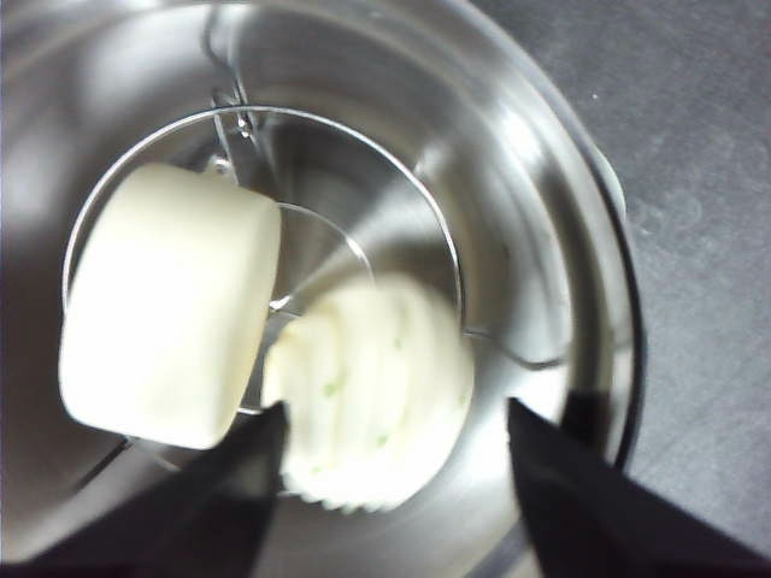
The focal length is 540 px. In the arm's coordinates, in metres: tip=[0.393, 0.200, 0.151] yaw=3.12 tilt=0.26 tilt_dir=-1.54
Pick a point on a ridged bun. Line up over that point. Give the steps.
Ridged bun: pixel (375, 391)
Spot straight below the gripper: (399, 417)
Gap right in the picture ≈ -0.006 m
Gap up in the picture ≈ 0.007 m
Picture right, in the arm's axes = (cos(yaw), sin(yaw)) = (cos(3.12), sin(3.12)) = (-1.000, 0.022)
Picture up, in the arm's axes = (-sin(yaw), cos(yaw)) = (-0.022, -1.000)
Move = gap right × picture right + gap up × picture up = -0.006 × (-1.000, 0.022) + 0.007 × (-0.022, -1.000) = (0.006, -0.007) m
New position = tip + move = (0.393, 0.200) + (0.006, -0.007) = (0.399, 0.193) m
Length of the move = √(0.006² + (-0.007)²) = 0.009 m
Lined up already (within 0.02 m)? 0.009 < 0.02, so yes
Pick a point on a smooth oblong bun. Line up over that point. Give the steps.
Smooth oblong bun: pixel (162, 319)
Spot straight below the gripper: (399, 417)
Gap right in the picture ≈ -0.050 m
Gap up in the picture ≈ 0.024 m
Picture right, in the arm's axes = (cos(yaw), sin(yaw)) = (cos(3.12), sin(3.12)) = (-1.000, 0.022)
Picture up, in the arm's axes = (-sin(yaw), cos(yaw)) = (-0.022, -1.000)
Move = gap right × picture right + gap up × picture up = -0.050 × (-1.000, 0.022) + 0.024 × (-0.022, -1.000) = (0.049, -0.025) m
New position = tip + move = (0.393, 0.200) + (0.049, -0.025) = (0.442, 0.175) m
Length of the move = √(0.049² + (-0.025)²) = 0.055 m
Lined up already (within 0.02 m)? 0.055 ≥ 0.02, so no
